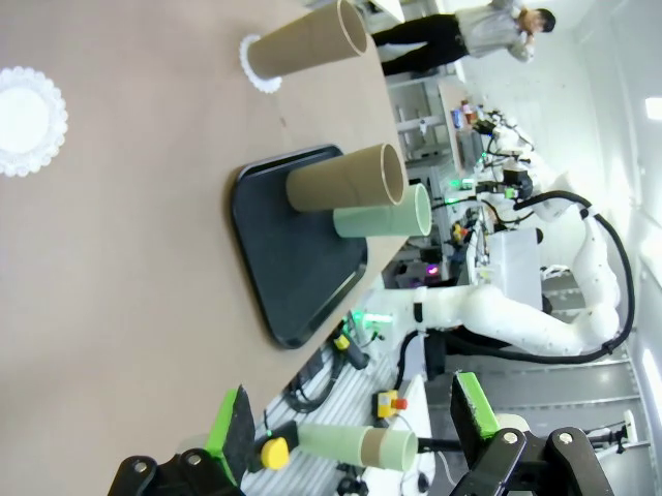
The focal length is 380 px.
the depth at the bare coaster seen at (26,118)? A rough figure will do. 23 centimetres
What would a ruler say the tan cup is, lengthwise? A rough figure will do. 17 centimetres
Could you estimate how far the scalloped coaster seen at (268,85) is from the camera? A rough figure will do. 53 centimetres
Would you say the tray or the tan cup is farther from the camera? the tray
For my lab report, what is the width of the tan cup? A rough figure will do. 7 centimetres
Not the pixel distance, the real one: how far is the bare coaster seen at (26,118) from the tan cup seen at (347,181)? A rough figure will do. 38 centimetres
